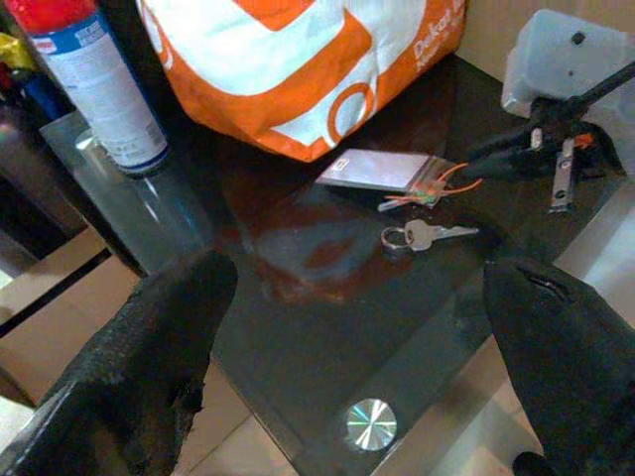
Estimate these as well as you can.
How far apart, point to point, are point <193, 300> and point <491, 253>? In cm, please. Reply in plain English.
From point <193, 300> to point <491, 253> it is 27.6 cm.
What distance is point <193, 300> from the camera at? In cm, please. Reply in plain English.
Seen from the camera, point <193, 300> lies at a depth of 7.9 cm.
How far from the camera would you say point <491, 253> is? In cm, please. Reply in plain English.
From the lens, point <491, 253> is about 30.6 cm away.
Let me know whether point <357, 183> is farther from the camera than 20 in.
No
